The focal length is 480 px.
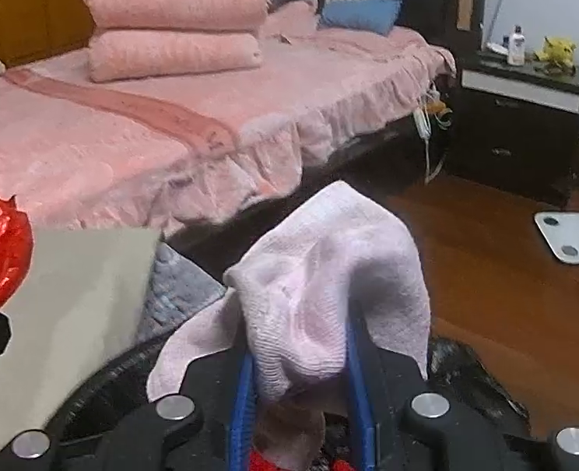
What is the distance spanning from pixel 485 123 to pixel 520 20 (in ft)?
1.746

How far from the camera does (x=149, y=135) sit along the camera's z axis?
3.354 ft

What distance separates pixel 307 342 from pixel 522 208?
1684mm

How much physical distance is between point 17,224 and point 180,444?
0.116 metres

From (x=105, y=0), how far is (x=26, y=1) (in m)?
2.137

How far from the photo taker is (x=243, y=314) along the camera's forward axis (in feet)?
0.374

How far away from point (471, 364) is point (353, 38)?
1.692 m

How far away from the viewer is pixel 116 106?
121.4 centimetres

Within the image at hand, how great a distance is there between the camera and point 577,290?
3.835ft

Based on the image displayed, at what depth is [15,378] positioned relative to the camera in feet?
1.188

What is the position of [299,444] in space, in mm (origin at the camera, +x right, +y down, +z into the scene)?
(3, 59, 127)

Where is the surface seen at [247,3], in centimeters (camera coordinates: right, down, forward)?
(-13.6, -71.9, 136.5)

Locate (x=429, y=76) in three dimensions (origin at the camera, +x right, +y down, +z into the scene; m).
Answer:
(0.531, -0.593, 1.683)

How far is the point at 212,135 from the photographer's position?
41.23 inches

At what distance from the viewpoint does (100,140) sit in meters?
1.008

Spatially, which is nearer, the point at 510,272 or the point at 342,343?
the point at 342,343

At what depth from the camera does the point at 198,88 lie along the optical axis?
1324mm

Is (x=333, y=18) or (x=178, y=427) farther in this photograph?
(x=333, y=18)

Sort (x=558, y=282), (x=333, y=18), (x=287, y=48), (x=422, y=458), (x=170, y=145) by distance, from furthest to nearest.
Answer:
1. (x=333, y=18)
2. (x=287, y=48)
3. (x=558, y=282)
4. (x=170, y=145)
5. (x=422, y=458)

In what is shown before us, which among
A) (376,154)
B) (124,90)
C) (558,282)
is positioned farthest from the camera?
(376,154)

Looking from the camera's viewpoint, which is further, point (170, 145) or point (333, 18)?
point (333, 18)

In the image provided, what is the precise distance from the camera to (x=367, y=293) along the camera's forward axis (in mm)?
118

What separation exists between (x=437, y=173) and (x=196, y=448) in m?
1.862
